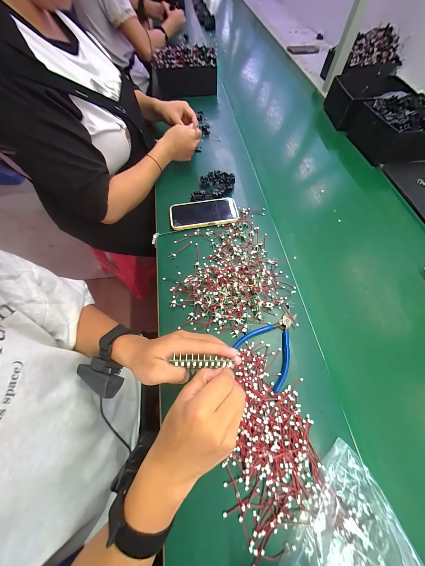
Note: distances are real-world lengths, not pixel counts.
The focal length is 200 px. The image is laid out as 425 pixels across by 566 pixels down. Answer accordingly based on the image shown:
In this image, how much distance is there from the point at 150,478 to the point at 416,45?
160.9 cm

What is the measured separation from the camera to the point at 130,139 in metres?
0.54

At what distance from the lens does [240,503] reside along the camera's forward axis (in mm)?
277

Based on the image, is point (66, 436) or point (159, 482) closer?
point (159, 482)

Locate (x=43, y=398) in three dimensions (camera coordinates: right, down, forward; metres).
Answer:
(-0.201, 0.138, 0.239)

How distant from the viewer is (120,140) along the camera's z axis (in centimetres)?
51.0

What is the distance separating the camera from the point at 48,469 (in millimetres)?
233

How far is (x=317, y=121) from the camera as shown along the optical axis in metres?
0.90

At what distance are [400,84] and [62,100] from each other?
1.33 meters

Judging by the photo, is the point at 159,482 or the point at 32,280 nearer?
the point at 159,482

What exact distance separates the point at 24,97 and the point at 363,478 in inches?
33.03

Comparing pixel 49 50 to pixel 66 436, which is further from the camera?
pixel 49 50

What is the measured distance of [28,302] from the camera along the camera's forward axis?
25.2 cm

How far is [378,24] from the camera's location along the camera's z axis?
826mm

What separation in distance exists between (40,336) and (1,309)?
0.07 meters

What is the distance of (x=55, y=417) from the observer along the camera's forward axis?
254 millimetres

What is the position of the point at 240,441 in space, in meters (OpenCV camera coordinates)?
(0.042, 0.241, 0.304)

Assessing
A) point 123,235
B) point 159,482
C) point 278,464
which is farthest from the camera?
point 123,235

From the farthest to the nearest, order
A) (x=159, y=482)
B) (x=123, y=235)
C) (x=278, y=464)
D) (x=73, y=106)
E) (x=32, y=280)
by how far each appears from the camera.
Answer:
(x=123, y=235), (x=73, y=106), (x=278, y=464), (x=32, y=280), (x=159, y=482)

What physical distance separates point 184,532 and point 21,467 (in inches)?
8.78

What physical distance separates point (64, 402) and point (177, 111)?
76.6 cm

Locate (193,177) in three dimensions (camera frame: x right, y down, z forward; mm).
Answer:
(-57, -312, 593)

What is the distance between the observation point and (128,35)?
0.93 metres
